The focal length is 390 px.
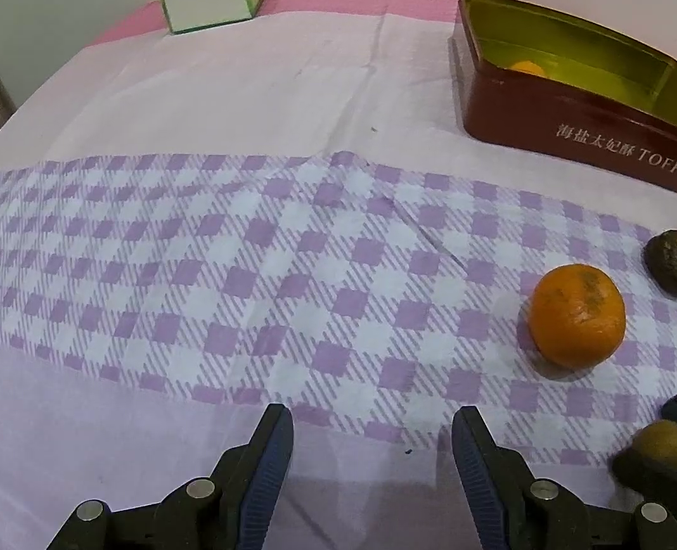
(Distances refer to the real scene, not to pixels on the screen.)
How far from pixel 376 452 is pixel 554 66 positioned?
35.4 centimetres

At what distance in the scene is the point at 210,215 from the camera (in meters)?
0.184

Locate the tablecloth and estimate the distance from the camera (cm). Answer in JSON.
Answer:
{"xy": [304, 288], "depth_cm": 16.4}

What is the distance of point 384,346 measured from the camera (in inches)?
5.85

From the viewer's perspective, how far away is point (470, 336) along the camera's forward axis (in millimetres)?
149

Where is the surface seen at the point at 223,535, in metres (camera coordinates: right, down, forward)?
(-0.024, 0.051, 0.063)

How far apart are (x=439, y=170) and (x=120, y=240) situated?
17.7 cm

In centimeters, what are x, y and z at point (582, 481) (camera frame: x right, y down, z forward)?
(9.4, 7.8, 11.3)

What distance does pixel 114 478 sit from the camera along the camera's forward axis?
0.407ft

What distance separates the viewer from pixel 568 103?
0.177m

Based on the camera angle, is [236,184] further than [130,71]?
No

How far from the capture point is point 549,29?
0.274 metres

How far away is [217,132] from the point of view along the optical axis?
0.231m

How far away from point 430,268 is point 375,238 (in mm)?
29

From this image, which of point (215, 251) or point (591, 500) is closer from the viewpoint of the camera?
point (591, 500)

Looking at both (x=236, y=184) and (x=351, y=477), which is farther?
(x=236, y=184)

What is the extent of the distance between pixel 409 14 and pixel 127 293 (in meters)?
0.371

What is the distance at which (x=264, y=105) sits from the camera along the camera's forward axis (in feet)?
0.800
